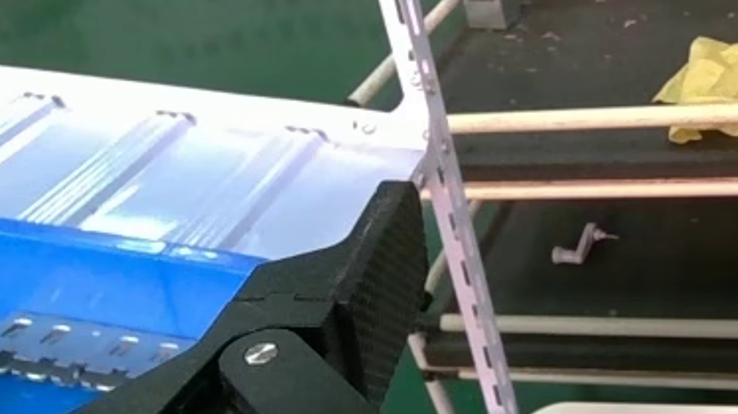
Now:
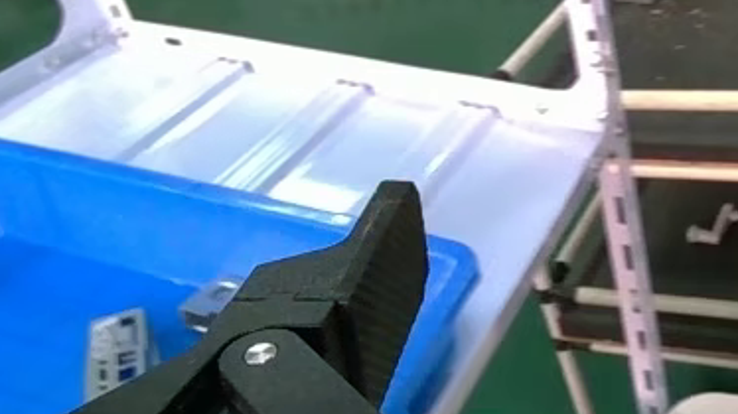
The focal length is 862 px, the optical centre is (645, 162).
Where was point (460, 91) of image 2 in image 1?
[287, 117]
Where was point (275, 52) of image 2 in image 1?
[88, 85]
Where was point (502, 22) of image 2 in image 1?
[367, 55]
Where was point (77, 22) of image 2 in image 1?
out of view
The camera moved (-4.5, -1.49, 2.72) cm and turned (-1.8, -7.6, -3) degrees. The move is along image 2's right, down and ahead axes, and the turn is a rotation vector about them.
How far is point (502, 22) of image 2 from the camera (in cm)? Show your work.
Same point in image 1: (367, 55)
Lens distortion: small
Corrected for the turn = (367, 55) rotated by (1.8, 7.6, 3) degrees = (494, 20)
Disparity in x = 494 - 502 = -8 px, too small to triangulate
Depth ≈ 420.2 cm
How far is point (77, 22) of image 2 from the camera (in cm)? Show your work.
Same point in image 1: out of view, so can't triangulate
Depth ≈ 76.9 cm
